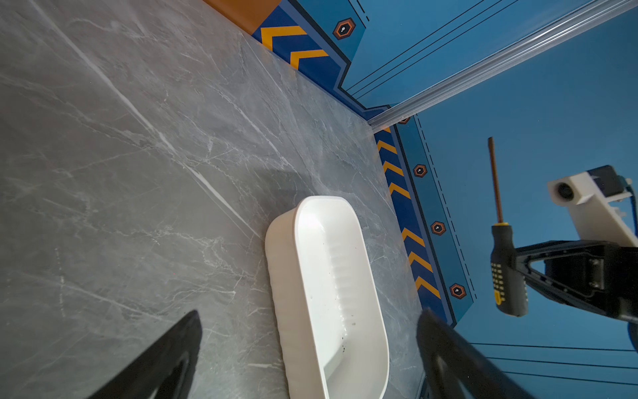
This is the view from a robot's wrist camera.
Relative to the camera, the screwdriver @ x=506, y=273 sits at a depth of 24.9 cm.
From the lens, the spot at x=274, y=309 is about 26.6 cm away.
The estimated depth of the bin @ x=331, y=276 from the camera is 37.2 cm.
